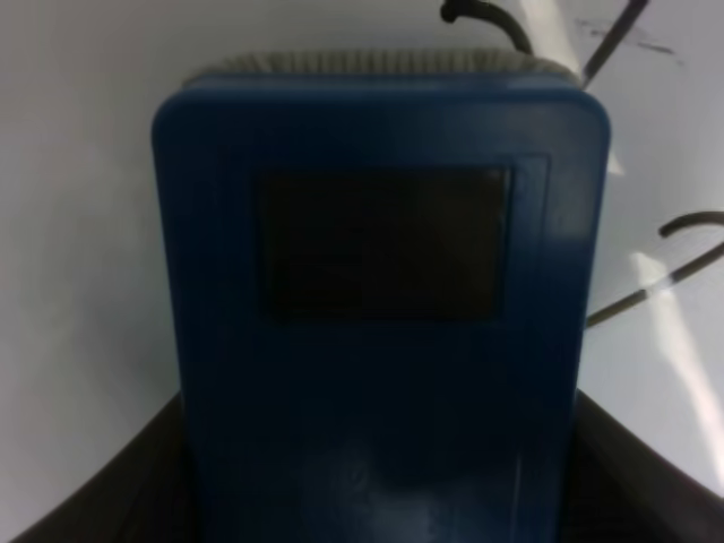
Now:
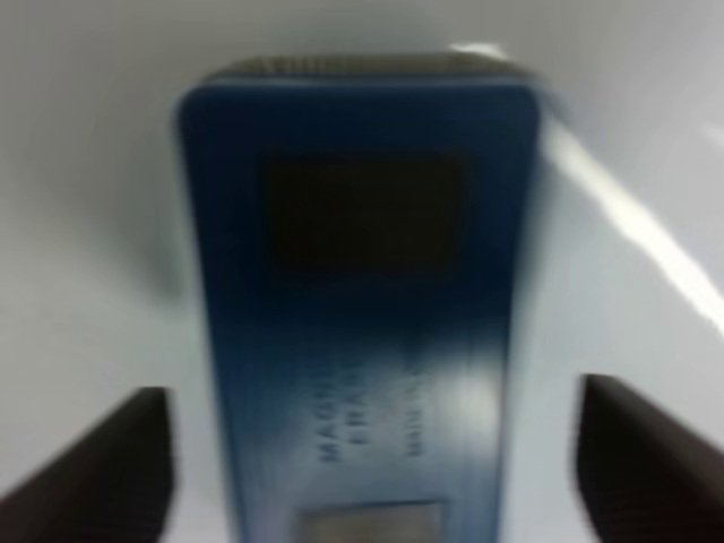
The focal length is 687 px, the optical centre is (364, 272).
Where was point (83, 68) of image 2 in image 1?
out of view
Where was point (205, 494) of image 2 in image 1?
out of view
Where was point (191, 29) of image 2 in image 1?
out of view
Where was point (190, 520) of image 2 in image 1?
out of view
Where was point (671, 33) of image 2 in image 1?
out of view
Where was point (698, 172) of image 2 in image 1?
out of view
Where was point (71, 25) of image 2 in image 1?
out of view
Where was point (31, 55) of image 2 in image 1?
out of view
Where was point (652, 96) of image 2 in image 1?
out of view
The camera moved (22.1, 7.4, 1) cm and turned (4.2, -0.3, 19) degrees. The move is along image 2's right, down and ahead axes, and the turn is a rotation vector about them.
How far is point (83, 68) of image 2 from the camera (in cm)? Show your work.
Match in image 1: out of view, so can't triangulate
Depth ≈ 12.6 cm
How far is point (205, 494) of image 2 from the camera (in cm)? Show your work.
Match in image 1: out of view, so can't triangulate
Depth ≈ 15.5 cm
